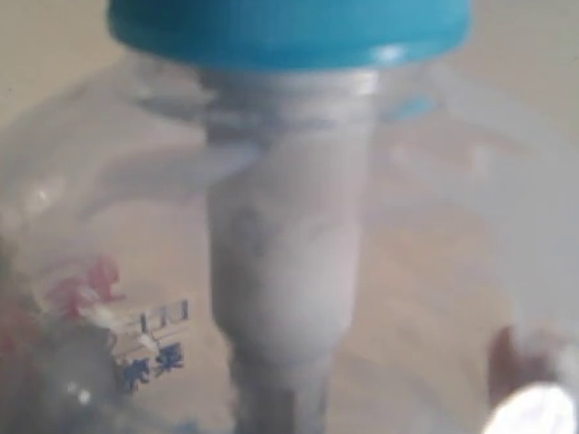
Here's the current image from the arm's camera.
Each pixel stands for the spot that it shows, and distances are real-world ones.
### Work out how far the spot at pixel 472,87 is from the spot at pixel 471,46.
1.1 inches

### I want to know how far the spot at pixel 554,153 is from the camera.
17.6 inches

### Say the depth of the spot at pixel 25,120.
13.3 inches

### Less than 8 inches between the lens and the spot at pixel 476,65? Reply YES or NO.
NO

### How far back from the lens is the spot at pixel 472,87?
17.8 inches

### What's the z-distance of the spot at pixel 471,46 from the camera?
17.3 inches

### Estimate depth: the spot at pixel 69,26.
16.9 inches

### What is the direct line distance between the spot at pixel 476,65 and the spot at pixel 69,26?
11.0 inches

